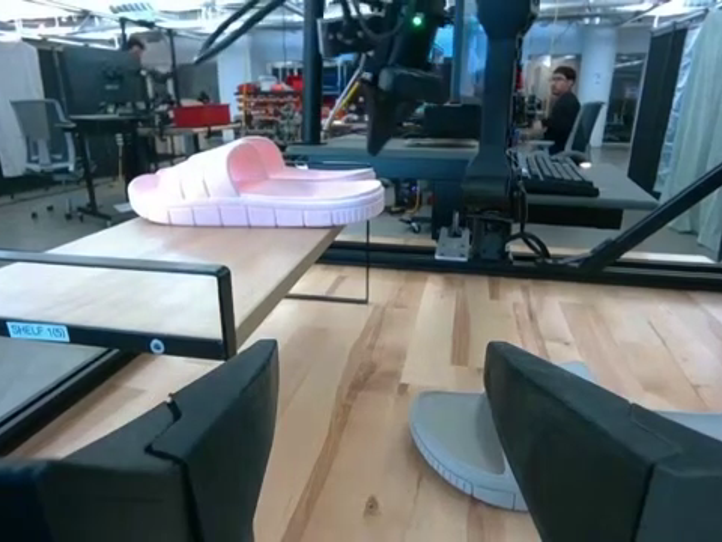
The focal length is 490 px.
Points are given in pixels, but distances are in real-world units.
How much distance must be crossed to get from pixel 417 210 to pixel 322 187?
544 millimetres

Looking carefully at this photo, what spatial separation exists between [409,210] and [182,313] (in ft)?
2.530

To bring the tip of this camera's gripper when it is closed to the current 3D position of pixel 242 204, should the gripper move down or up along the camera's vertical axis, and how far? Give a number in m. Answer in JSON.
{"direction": "up", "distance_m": 0.077}

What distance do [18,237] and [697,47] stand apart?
4.373 m

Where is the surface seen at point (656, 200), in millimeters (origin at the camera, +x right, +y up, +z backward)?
(519, 123, -875)

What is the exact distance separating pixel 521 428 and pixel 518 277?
2.029 ft

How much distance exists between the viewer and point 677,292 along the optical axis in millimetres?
627

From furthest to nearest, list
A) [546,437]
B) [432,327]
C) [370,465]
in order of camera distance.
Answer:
[432,327] > [370,465] > [546,437]

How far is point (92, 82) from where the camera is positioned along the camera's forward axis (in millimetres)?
3282

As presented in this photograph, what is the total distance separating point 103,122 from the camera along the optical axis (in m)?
3.169

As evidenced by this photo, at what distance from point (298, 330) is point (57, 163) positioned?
3.691m

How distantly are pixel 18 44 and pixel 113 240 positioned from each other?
4120 mm

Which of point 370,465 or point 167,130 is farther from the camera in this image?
point 167,130

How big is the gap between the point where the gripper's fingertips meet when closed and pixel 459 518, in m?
0.227

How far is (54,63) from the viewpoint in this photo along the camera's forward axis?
133.82 inches

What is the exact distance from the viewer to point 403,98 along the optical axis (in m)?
0.482

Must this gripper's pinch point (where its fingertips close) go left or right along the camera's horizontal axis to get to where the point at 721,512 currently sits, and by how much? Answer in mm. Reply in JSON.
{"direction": "right", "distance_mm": 32}

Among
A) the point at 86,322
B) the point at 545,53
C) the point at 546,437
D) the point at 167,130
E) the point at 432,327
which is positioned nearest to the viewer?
the point at 546,437

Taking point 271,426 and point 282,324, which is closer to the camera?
point 271,426

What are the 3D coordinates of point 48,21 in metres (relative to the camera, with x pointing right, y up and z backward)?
(-2.381, 1.900, -3.587)

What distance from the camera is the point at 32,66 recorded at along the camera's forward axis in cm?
347.7

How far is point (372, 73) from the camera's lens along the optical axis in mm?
474

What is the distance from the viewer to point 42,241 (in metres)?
3.006

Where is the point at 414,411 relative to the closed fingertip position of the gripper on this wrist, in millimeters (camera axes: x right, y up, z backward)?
(36, -88, -266)

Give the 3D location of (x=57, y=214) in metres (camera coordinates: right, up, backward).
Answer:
(-2.316, 0.432, -3.597)

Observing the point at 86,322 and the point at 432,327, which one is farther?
the point at 432,327

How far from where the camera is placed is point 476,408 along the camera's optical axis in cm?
37.5
